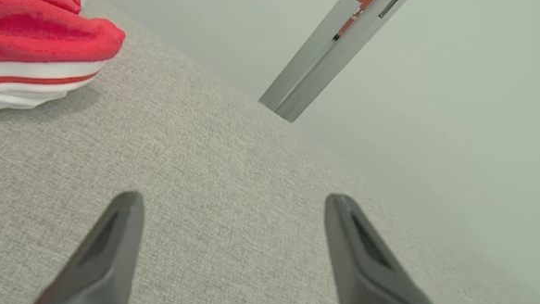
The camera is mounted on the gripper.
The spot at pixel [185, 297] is 0.0 centimeters above the table.
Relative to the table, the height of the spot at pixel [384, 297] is 13.9 centimeters.
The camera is 18.2 centimeters above the table.
